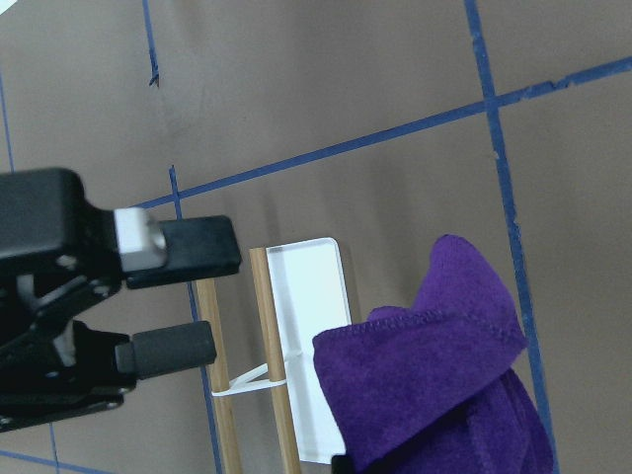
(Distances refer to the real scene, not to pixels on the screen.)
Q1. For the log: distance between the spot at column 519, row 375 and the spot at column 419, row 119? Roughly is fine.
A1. 25 cm

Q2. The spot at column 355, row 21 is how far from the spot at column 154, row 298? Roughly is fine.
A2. 45 cm

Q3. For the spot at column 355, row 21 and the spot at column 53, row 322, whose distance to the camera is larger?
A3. The spot at column 355, row 21

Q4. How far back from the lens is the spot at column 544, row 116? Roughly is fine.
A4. 38 cm

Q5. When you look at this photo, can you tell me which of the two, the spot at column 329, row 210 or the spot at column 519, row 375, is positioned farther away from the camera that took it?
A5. The spot at column 329, row 210

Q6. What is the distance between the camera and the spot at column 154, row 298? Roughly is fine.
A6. 65 cm

